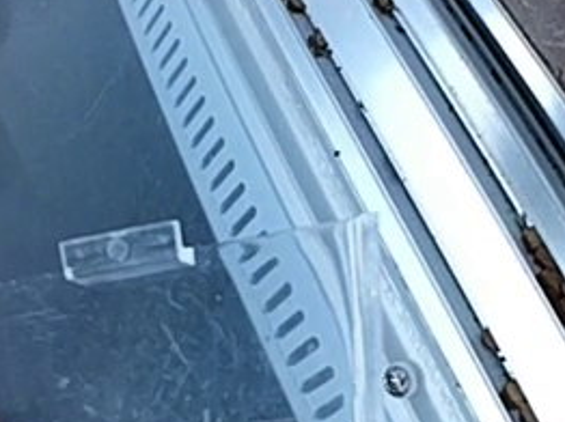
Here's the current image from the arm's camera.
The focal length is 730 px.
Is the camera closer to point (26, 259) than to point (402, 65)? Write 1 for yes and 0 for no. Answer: 0
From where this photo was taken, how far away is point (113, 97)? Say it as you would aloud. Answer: Thirty-five centimetres
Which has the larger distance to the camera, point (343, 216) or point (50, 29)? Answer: Point (50, 29)
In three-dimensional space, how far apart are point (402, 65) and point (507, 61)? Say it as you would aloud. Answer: Four centimetres
